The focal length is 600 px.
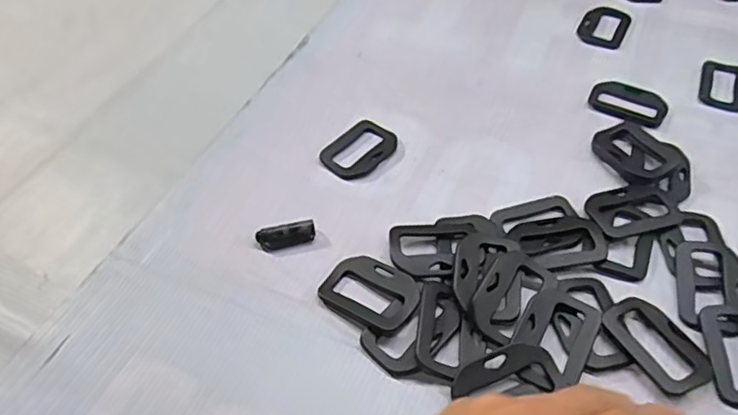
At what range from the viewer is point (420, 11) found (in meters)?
0.605

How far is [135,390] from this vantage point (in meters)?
0.343

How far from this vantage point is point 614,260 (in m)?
0.396

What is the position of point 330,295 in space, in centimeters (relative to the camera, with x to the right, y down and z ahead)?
(-2.4, 5.5, 38.0)

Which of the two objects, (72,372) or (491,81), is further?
(491,81)

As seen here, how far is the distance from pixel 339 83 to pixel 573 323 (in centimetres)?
28.2

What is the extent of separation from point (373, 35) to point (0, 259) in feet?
1.195

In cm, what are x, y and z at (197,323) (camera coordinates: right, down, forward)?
(-10.6, 7.2, 37.1)

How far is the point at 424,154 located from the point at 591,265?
0.147m

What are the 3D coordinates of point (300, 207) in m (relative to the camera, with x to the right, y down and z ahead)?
(-0.048, 0.000, 0.429)

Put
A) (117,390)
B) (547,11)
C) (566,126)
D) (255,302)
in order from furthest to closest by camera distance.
1. (547,11)
2. (566,126)
3. (255,302)
4. (117,390)

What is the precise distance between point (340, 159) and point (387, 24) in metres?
0.196

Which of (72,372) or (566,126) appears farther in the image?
(566,126)

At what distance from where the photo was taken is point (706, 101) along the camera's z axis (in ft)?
1.646

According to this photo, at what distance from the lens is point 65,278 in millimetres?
394

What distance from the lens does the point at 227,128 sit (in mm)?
489

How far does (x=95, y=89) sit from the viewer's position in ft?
1.727

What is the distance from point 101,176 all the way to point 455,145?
0.895ft

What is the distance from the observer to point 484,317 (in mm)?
356

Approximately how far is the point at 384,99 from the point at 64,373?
31.0 centimetres

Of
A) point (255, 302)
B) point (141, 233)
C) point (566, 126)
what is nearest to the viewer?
point (255, 302)

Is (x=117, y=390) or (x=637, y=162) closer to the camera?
(x=117, y=390)

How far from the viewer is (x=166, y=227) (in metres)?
0.424
